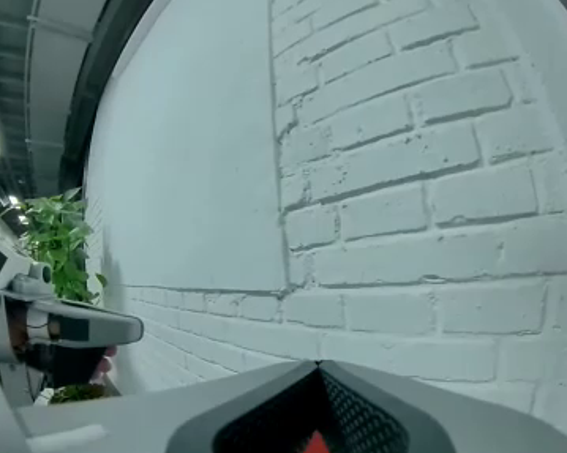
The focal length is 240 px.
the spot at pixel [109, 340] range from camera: 18.6 centimetres
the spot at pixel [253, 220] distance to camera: 43.3 centimetres
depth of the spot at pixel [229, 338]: 48.3 centimetres
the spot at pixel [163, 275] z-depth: 71.1 centimetres
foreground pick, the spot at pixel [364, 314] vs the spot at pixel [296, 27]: the spot at pixel [364, 314]
